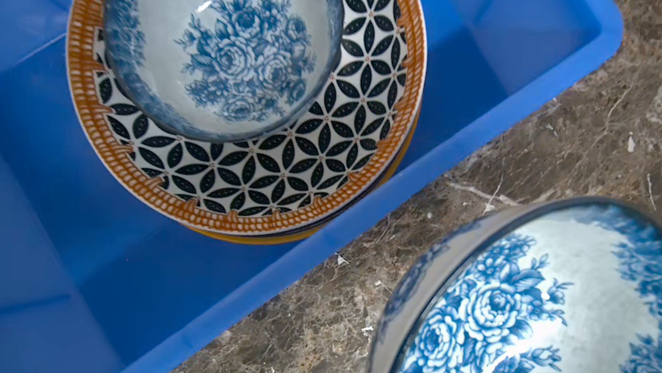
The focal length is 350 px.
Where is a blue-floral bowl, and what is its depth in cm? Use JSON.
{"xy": [223, 3], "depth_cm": 20.7}
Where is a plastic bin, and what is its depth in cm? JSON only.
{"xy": [51, 294], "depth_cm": 21.9}
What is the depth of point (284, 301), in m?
0.251
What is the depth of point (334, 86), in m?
0.227
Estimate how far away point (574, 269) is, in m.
0.126
